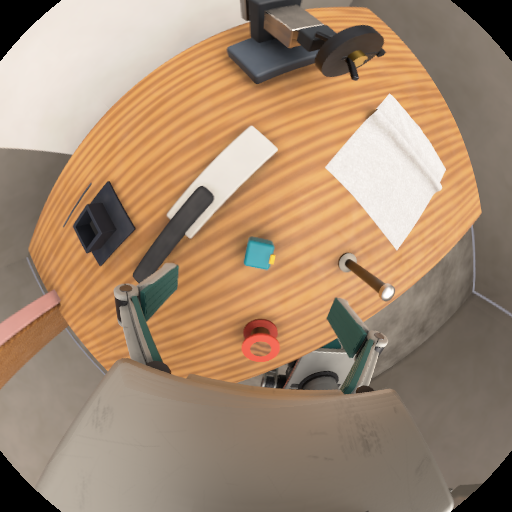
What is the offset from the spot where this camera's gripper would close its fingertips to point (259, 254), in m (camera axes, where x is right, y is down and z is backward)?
(0.004, -0.037, -0.111)

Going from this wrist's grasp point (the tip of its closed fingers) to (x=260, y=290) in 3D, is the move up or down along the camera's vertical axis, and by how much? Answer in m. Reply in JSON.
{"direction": "down", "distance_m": 0.027}

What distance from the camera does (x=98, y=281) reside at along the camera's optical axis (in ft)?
1.122

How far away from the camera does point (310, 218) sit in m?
0.304

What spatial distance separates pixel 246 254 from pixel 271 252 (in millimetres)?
36

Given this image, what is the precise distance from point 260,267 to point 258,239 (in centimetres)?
4.3

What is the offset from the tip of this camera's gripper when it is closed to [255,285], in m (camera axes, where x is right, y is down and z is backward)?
(-0.001, 0.017, -0.168)

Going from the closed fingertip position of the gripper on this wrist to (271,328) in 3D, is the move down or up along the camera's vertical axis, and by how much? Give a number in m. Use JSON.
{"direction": "down", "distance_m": 0.105}

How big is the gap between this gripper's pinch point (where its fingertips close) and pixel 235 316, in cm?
20.6

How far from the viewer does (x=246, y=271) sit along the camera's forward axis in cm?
33.0

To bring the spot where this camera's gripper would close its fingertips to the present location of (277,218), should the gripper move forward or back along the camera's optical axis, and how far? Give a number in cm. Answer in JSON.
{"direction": "forward", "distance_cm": 13.6}

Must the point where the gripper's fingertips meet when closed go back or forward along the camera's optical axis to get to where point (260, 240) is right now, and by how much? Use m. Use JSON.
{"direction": "forward", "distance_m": 0.121}

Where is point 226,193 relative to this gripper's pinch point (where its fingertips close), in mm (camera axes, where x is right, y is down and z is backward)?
(-45, -129, -111)

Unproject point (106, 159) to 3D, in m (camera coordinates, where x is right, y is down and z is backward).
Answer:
(-0.298, -0.192, -0.271)

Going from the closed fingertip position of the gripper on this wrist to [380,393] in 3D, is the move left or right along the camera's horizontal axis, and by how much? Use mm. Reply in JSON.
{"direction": "right", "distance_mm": 42}

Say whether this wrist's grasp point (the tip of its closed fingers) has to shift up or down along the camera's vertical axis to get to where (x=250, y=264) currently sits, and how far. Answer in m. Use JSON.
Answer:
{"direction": "up", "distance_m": 0.022}

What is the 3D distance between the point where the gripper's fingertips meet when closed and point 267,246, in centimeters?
11.9

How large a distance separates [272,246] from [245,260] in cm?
4.4

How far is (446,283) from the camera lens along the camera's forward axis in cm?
121.1

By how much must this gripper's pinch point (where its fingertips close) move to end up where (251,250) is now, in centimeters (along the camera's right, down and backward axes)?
(-0.7, -4.2, -11.0)
